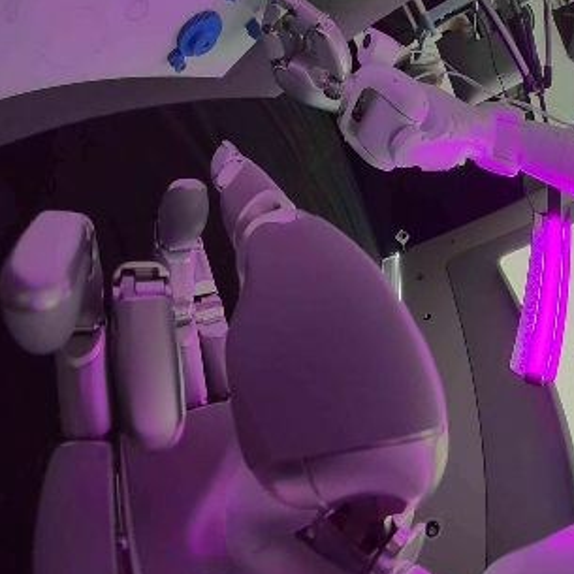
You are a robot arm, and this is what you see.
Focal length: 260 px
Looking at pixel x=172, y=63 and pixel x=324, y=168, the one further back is pixel x=324, y=168.
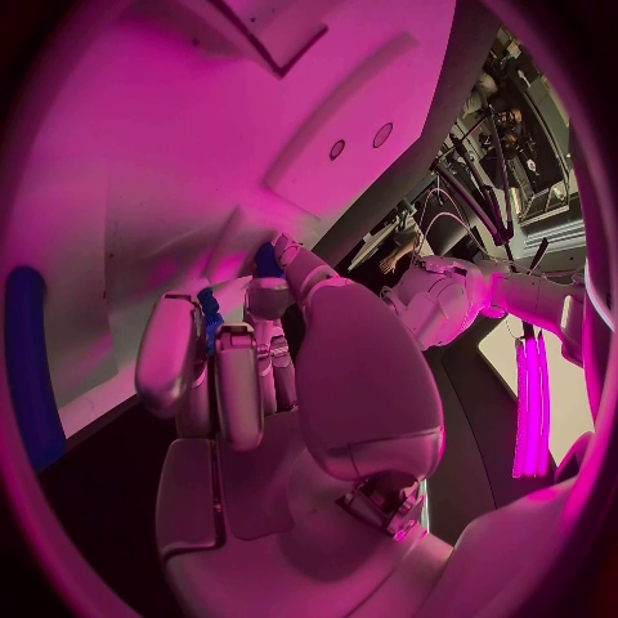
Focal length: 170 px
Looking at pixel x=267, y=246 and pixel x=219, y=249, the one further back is pixel x=267, y=246.
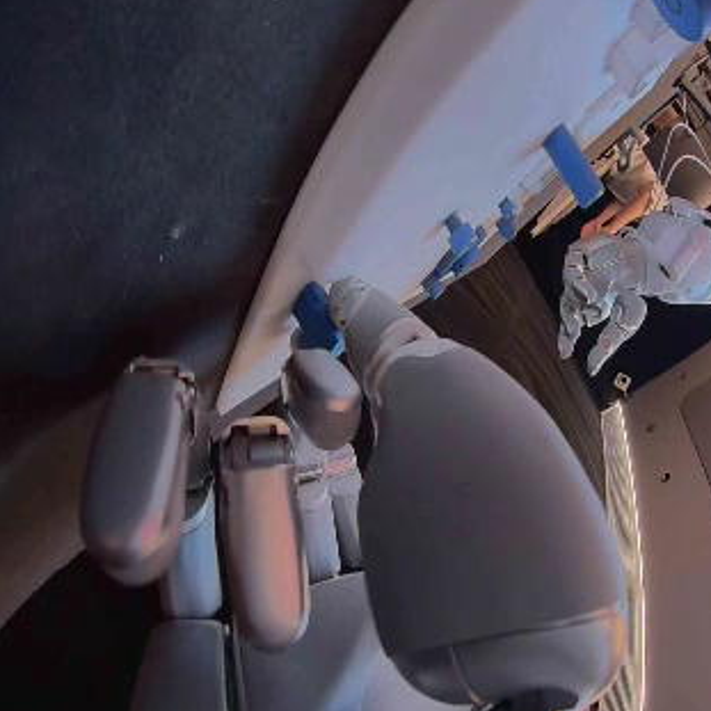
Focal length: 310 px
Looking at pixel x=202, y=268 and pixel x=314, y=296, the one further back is pixel x=314, y=296.
